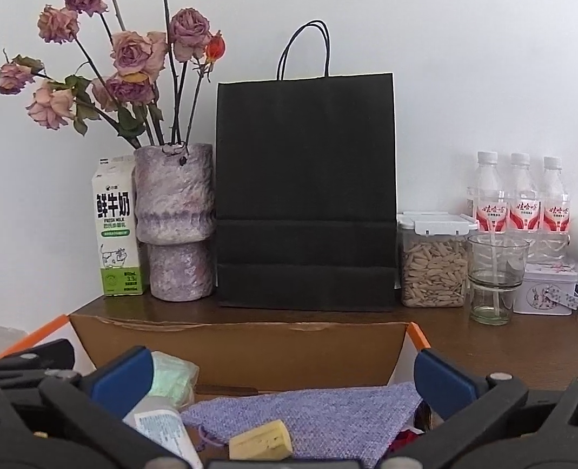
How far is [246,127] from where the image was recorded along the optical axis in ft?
1.861

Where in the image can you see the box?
(240, 351)

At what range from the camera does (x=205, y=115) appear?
2.183 feet

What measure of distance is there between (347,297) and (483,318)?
7.75 inches

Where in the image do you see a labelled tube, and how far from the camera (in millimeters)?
(168, 428), 198 millimeters

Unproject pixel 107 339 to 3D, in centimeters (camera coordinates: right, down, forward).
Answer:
(-18.0, 10.2, 35.9)

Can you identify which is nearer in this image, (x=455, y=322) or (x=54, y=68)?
(x=455, y=322)

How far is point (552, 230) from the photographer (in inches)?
22.07

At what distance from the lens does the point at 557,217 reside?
1.829 ft

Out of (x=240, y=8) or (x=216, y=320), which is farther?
(x=240, y=8)

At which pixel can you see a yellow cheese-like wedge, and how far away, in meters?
[262,439], 0.193 meters

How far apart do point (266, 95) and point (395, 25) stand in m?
0.263

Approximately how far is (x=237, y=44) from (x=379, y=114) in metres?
0.301

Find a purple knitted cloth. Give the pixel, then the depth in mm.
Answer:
(328, 412), 219 mm

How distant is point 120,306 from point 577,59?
0.921 m

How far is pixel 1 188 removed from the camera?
2.569ft

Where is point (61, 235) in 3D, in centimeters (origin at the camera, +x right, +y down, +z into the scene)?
(-48.9, -0.4, 77.1)

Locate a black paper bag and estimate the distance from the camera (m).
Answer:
(306,195), 0.562 m

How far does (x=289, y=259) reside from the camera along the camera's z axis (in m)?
0.576

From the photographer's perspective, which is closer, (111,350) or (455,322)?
(111,350)

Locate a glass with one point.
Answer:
(496, 280)

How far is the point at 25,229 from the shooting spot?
0.789 metres

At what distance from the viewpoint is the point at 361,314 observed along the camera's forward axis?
556mm
